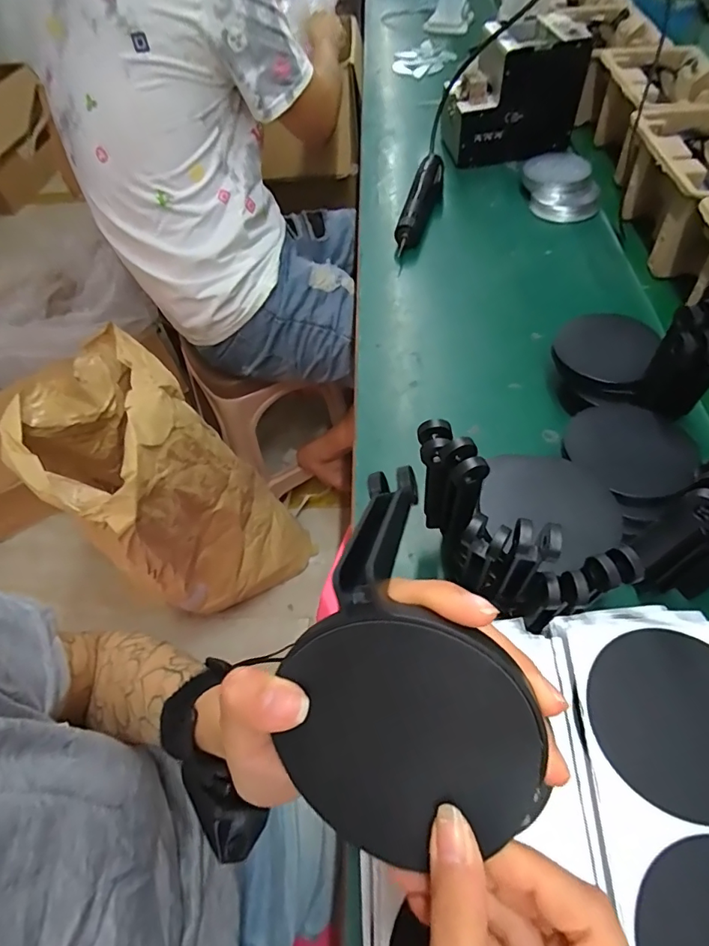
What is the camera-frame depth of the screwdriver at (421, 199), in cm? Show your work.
Edges: (438, 154), (400, 257)
Actual size across the view ≈ 16.0 cm
Size in the image = √((438 − 400)² + (257 − 154)²) = 110 px
Focal length ≈ 480 px
Depth = focal length × actual size / size in the image = 480 × 16.0 / 110 = 69.8 cm
